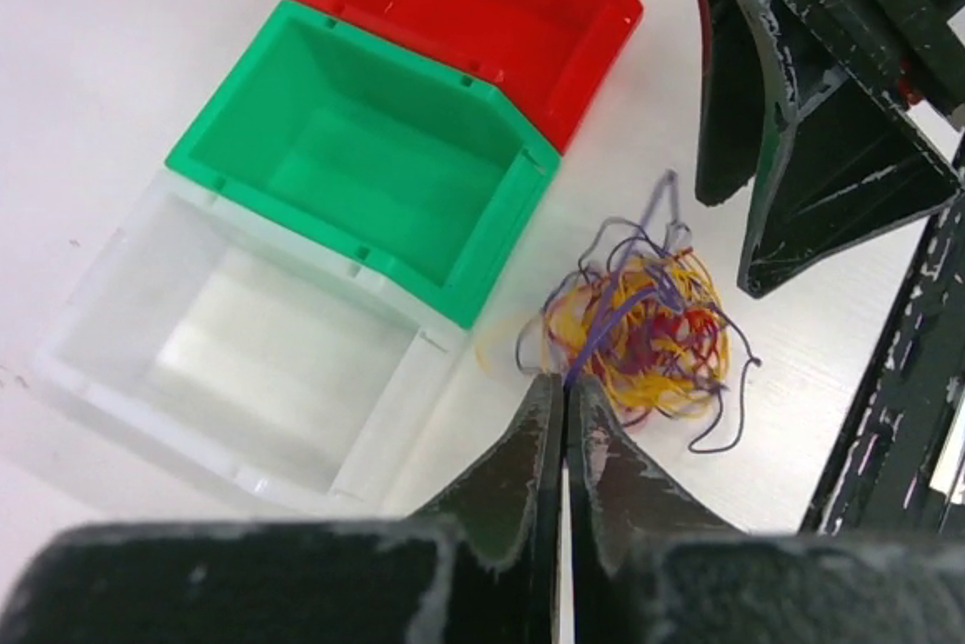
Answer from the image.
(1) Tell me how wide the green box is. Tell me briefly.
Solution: 118 millimeters wide.
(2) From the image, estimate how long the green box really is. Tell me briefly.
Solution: around 183 millimeters
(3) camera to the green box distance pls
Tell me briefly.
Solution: The green box sits about 471 millimeters away.
